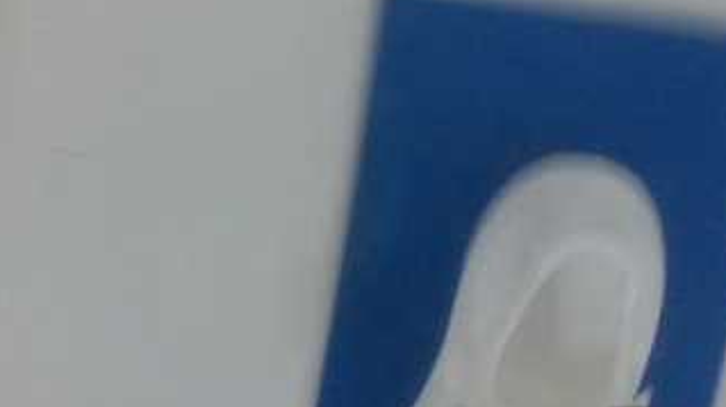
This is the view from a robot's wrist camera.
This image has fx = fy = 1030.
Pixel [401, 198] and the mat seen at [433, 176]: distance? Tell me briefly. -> Straight line: 1.0 centimeters.
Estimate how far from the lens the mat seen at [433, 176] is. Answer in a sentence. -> I'd say 27.3 centimeters.
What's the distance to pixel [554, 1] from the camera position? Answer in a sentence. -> I'd say 26.8 centimeters.
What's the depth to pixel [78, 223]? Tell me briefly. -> Around 28.4 centimeters.
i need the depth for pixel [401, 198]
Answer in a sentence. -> I'd estimate 27.5 centimeters.
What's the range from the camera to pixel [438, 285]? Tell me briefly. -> Around 27.3 centimeters.
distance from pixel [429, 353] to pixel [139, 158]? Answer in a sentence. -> It comes to 9.5 centimeters.
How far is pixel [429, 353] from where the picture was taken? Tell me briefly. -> 27.2 centimeters or so.
